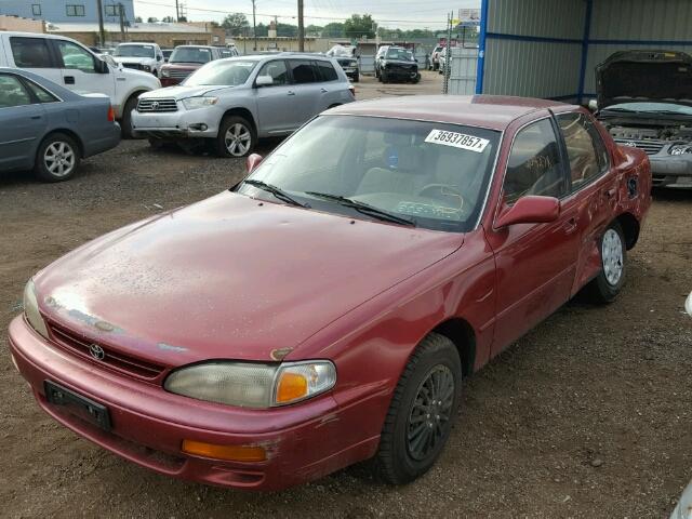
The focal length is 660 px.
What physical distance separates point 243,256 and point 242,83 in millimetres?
8612

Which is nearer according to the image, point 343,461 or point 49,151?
point 343,461

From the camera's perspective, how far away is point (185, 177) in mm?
9422

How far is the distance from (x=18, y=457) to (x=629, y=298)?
4.23m

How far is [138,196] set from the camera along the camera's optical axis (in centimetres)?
830

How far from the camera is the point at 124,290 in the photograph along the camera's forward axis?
8.64ft

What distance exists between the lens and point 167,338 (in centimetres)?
233

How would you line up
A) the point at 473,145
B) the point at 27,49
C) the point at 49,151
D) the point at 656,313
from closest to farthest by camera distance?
the point at 473,145 → the point at 656,313 → the point at 49,151 → the point at 27,49

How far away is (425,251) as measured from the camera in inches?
115

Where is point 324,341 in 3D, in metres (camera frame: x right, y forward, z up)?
(-0.07, 2.31, -0.29)

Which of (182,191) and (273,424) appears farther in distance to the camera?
(182,191)

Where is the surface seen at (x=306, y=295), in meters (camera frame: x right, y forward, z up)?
(-0.15, 2.54, -0.14)

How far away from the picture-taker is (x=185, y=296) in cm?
255

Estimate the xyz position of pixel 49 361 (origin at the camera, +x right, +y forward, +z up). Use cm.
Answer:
(-117, 261, -40)

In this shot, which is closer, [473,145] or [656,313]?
[473,145]

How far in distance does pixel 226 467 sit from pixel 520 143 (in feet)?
7.68

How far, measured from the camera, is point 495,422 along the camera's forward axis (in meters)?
3.37

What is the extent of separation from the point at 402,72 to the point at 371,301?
3083 centimetres

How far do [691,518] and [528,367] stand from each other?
202cm

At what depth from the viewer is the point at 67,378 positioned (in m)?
2.49

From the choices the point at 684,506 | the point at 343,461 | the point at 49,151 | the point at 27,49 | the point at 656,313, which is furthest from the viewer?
the point at 27,49

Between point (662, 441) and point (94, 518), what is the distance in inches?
103

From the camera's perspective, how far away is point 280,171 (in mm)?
3824
